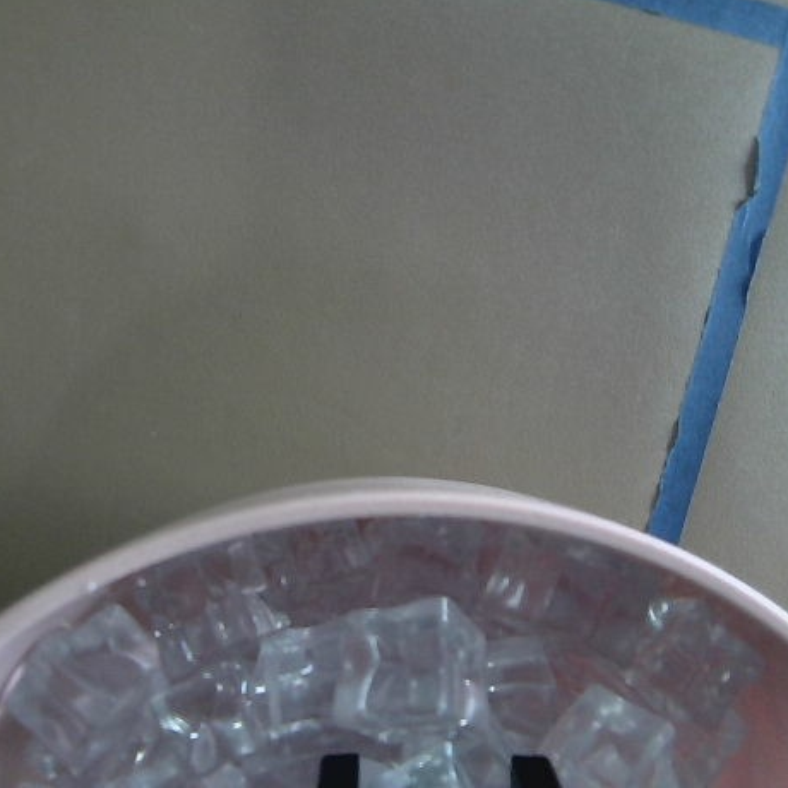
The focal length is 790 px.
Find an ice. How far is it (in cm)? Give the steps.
Pixel: (81, 689)
Edge pixels: (44, 639), (130, 725)
Span in the image = sqrt((130 - 44)^2 + (725 - 639)^2) = 122 px
Physical span ≈ 2.5 cm
Depth = focal length * physical span / span in the image = 790 * 2.5 / 122 = 16.2 cm
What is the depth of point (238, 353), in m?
0.21
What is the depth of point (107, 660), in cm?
16.2
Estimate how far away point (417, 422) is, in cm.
21.6
